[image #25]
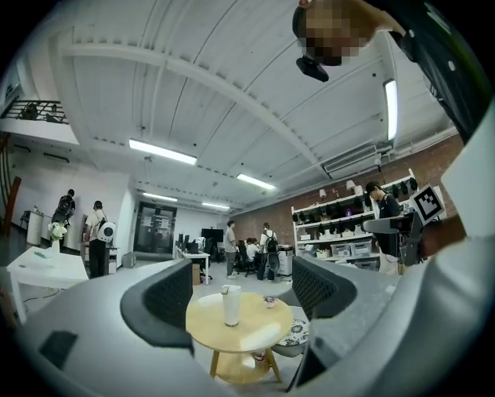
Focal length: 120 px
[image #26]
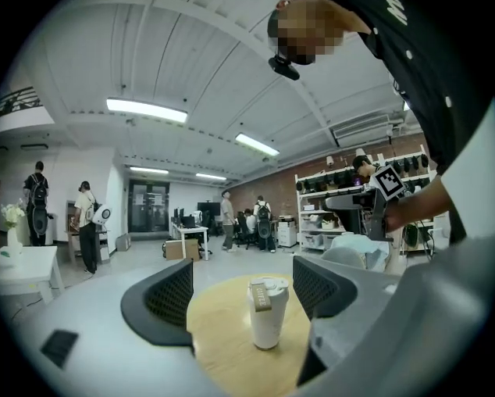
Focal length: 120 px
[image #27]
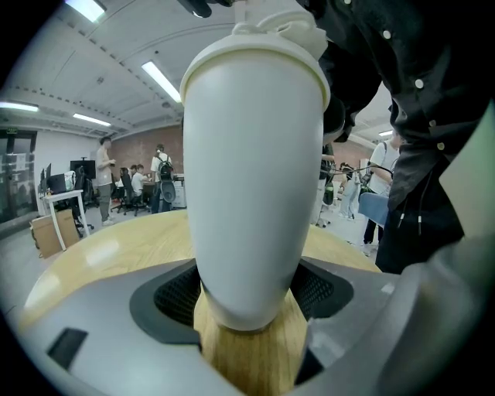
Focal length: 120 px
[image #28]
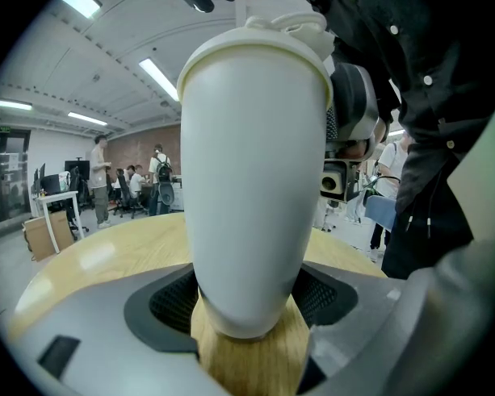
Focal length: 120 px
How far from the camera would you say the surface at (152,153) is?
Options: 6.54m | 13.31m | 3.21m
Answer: 3.21m
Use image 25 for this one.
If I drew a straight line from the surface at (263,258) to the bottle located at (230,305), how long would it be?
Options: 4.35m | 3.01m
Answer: 3.01m
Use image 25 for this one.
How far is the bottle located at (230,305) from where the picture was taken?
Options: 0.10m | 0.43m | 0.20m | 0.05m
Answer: 0.43m
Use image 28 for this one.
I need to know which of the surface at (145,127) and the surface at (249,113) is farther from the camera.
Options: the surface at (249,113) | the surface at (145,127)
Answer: the surface at (145,127)
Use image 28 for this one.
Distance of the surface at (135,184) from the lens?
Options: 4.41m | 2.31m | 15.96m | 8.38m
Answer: 2.31m
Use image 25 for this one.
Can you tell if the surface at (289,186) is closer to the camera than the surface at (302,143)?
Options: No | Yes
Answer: No
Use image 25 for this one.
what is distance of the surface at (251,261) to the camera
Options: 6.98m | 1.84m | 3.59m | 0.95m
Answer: 3.59m
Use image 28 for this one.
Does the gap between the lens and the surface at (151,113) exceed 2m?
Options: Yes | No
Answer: Yes
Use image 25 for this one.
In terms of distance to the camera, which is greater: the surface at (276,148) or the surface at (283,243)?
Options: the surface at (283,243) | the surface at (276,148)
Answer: the surface at (283,243)
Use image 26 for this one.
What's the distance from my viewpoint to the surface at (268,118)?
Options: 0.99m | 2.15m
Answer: 2.15m
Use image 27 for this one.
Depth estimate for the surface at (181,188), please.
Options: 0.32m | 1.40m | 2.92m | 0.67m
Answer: 2.92m
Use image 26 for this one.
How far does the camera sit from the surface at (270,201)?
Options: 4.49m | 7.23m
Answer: 4.49m
